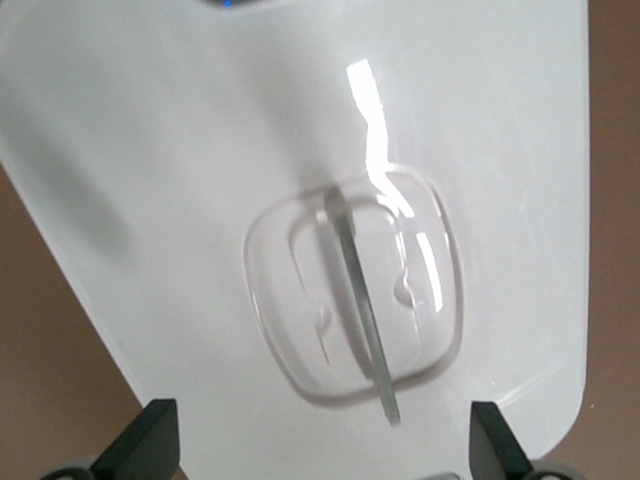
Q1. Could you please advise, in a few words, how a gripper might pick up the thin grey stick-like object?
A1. Grip gently across its narrow shaft.

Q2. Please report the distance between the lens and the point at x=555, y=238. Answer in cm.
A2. Approx. 23.1 centimetres

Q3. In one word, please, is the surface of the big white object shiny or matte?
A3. Shiny

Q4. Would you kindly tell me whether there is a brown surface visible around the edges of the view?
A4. Yes, on both sides.

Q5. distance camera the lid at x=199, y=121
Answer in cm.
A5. Approx. 19.0 centimetres

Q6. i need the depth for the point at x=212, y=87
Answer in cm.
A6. Approx. 18.4 centimetres

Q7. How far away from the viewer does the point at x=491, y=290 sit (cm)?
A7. Approx. 24.1 centimetres

